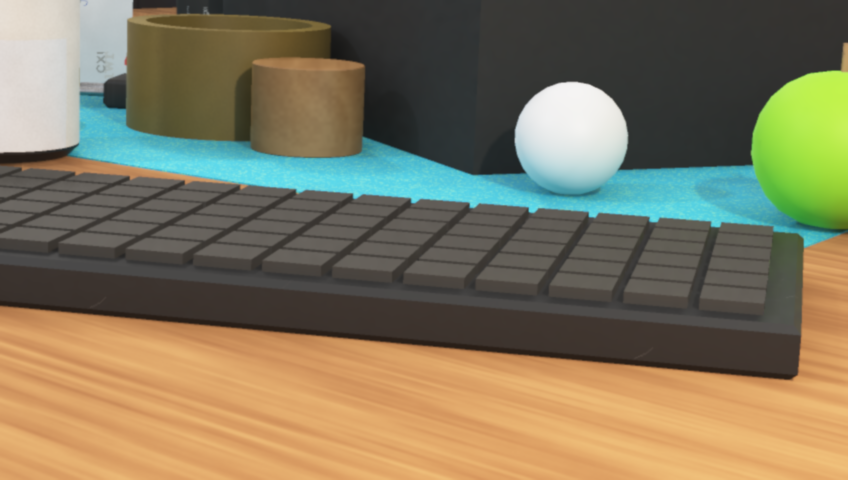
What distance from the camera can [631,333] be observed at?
0.452 m

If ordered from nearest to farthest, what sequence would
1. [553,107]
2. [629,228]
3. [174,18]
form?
[629,228], [553,107], [174,18]

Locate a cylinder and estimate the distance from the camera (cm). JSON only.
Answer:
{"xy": [307, 107], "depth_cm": 75.8}

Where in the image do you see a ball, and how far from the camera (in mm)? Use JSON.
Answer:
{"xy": [571, 138], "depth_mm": 675}

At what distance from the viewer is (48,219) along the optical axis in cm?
52.1

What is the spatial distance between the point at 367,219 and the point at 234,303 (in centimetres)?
8.0

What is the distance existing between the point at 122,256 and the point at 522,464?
160 mm

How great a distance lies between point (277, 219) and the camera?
1.760ft

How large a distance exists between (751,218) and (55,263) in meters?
0.284

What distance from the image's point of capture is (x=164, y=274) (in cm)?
47.6

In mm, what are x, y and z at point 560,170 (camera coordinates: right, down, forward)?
(51, -26, 680)

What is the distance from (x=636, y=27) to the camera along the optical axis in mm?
756

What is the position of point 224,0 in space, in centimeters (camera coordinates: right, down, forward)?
(-10.8, -13.0, 98.8)

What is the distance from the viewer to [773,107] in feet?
2.104

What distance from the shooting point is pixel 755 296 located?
0.461 m

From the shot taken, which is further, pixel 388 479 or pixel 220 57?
pixel 220 57

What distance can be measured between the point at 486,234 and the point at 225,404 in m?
0.140

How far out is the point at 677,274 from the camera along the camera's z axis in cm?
48.4

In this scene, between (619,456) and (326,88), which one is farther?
(326,88)
